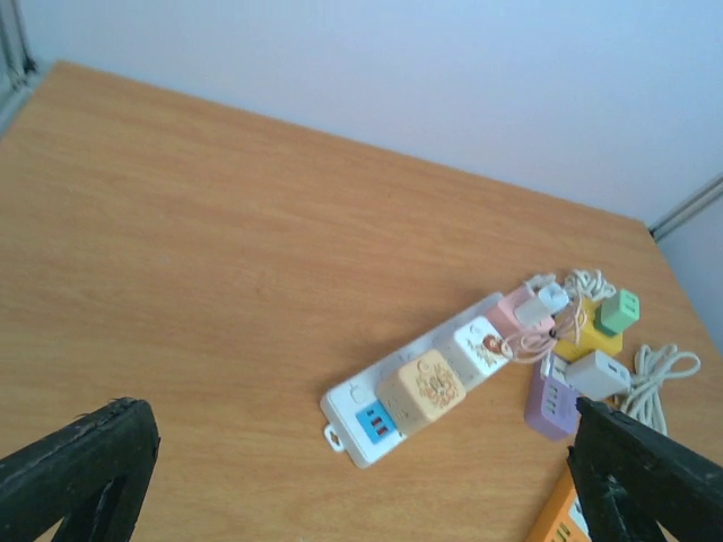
<question>For my lab report, what is the width of the green plug near (618, 311)?</question>
<answer>38 mm</answer>
<question>Which is nearer to the camera, would you say: the white power strip near (353, 398) or the green plug near (618, 311)?</question>
<answer>the white power strip</answer>
<question>What does the white plug near (595, 375) measure across?</question>
<answer>61 mm</answer>
